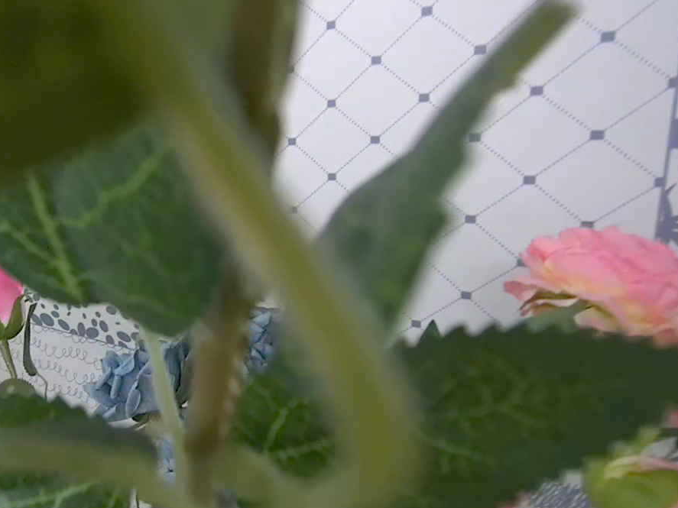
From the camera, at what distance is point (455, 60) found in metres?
0.398

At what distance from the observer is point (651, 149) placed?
38.8 cm

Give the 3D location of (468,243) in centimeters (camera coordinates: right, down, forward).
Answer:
(8.8, -0.8, 43.2)

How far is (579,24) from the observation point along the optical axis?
37.8 centimetres

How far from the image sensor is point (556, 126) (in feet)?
1.300

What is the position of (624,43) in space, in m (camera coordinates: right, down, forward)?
(0.163, -0.121, 0.376)

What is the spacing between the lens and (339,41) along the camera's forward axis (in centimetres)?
41.4

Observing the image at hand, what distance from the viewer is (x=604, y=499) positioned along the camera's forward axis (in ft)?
0.653

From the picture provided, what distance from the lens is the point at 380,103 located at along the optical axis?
41.9 centimetres

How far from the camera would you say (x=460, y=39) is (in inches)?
15.52

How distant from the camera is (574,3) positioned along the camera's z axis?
0.370 metres
